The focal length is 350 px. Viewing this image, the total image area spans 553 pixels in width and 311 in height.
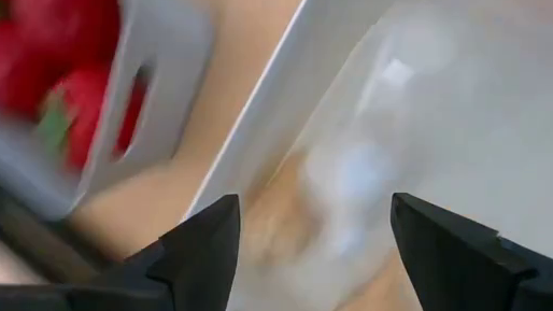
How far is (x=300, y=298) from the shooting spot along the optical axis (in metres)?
0.216

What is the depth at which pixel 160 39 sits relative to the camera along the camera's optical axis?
0.598 ft

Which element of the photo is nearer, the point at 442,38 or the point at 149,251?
the point at 149,251

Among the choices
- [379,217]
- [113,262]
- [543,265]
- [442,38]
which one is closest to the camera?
[543,265]

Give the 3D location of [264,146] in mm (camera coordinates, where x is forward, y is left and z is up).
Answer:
(187, 6, 5)

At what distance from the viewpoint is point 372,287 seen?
0.656 ft

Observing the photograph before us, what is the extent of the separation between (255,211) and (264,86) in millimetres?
103

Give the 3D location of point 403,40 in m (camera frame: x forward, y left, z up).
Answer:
(0.183, -0.068, 0.061)

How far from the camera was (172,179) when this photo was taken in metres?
0.261

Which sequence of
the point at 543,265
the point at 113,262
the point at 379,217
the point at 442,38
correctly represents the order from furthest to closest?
the point at 113,262
the point at 379,217
the point at 442,38
the point at 543,265

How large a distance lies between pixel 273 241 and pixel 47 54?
0.600 feet

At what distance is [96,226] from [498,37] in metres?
0.322

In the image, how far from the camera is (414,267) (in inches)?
3.56

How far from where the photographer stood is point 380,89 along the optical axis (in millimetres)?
191

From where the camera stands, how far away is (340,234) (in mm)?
212

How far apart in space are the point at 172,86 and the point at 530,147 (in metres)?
0.196

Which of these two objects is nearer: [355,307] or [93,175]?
[93,175]

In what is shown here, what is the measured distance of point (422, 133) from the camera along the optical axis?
18.7 cm

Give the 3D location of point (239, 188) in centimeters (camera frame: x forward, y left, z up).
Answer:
(19.0, 2.0, -1.8)

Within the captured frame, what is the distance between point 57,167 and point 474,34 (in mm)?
251

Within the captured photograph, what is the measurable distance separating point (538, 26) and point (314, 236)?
0.525 ft

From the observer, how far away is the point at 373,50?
0.621ft

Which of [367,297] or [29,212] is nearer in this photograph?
[367,297]
